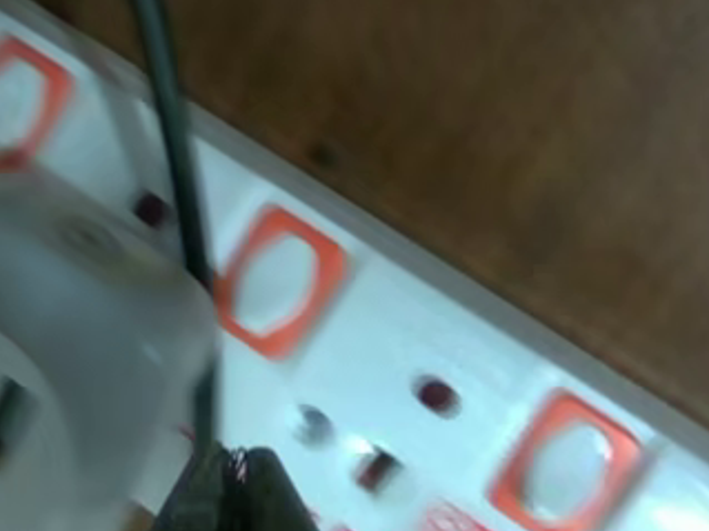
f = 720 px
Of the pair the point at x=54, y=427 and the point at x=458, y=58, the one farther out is the point at x=458, y=58.
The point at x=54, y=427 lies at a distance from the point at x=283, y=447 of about 0.05 m.
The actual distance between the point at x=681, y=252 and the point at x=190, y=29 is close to 0.10 m.
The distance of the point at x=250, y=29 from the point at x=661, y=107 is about 0.07 m.
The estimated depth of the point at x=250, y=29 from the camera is 0.14 m.
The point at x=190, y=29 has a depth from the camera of 0.14 m.
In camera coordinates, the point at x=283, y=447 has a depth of 0.13 m.
